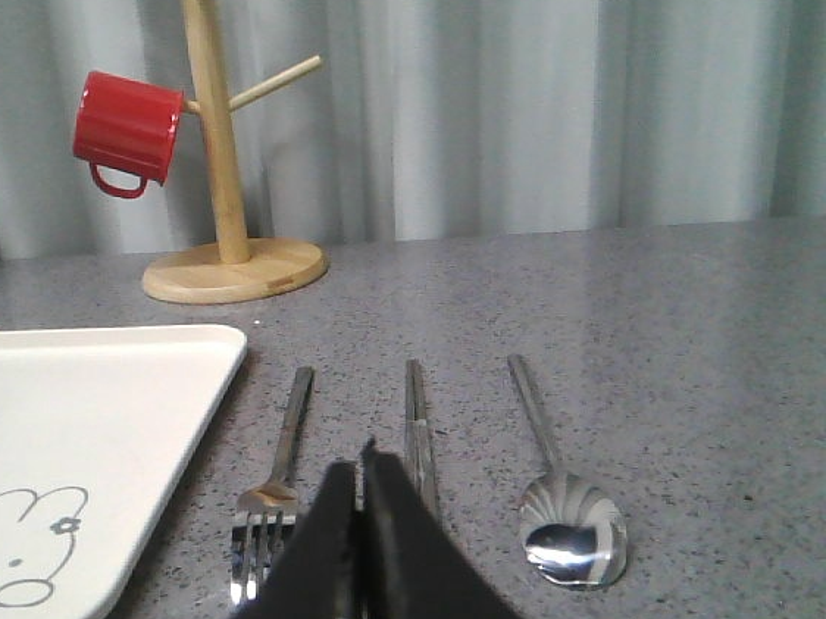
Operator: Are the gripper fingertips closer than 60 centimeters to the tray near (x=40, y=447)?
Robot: Yes
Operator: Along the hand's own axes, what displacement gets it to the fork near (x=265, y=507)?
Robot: Left: 3.5 centimeters, down: 8.8 centimeters and forward: 12.5 centimeters
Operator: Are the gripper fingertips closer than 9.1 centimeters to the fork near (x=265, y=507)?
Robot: No
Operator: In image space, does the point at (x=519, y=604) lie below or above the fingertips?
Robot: Below
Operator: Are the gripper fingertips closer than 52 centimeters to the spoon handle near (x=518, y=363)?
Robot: Yes
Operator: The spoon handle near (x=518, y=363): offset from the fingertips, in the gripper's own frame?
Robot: Right: 8.7 centimeters, down: 9.5 centimeters and forward: 26.8 centimeters
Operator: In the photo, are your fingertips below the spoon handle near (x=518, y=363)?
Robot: Yes
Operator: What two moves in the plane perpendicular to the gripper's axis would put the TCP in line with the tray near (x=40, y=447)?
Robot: Left: 15.4 centimeters and down: 11.2 centimeters
